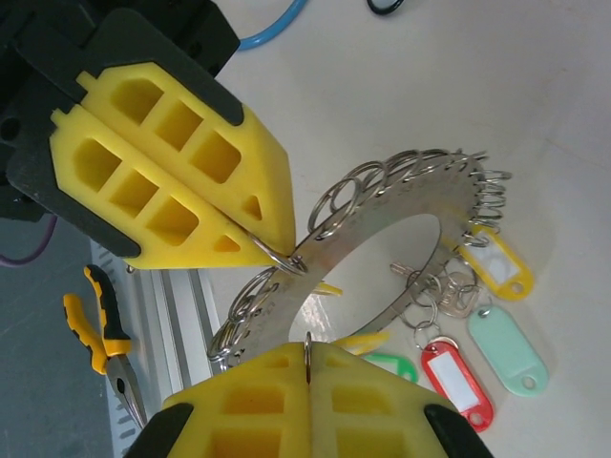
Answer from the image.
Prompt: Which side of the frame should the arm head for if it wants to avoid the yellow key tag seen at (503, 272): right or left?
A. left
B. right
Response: A

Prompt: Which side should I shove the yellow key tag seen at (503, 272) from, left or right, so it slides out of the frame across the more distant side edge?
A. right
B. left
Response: A

